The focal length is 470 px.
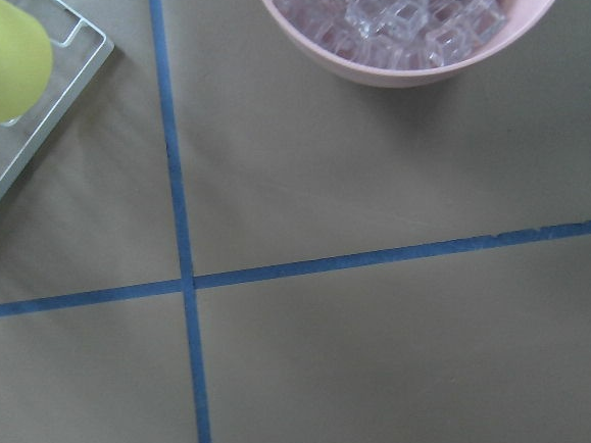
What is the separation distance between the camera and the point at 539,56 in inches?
14.24

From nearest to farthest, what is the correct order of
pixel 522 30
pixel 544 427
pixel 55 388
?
1. pixel 522 30
2. pixel 544 427
3. pixel 55 388

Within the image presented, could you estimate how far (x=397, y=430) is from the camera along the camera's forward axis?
347 mm

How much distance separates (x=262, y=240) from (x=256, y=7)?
18.3 cm

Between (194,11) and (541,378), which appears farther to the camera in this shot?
(194,11)

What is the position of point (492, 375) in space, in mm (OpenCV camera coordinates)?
(145, 113, 346)

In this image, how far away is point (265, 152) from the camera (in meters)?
0.37

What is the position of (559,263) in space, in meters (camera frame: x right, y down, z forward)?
(0.196, 0.031, 0.350)

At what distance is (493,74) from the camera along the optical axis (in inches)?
14.28

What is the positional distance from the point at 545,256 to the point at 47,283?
1.249 ft

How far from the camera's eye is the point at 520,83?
361 mm

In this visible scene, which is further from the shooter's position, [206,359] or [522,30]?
[206,359]

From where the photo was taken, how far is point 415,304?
0.35 m

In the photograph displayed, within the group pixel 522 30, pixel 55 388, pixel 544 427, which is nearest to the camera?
pixel 522 30

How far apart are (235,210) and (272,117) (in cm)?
7.7

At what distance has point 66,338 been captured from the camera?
36.6cm

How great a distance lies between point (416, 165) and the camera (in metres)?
0.36

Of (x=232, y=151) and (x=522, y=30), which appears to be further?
(x=232, y=151)

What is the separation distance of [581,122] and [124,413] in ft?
1.34

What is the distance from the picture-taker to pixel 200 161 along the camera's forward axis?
0.37m

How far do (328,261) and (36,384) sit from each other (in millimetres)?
246

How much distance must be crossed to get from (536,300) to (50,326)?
1.214ft

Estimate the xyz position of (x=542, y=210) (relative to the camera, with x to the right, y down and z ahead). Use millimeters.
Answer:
(184, -8, 353)
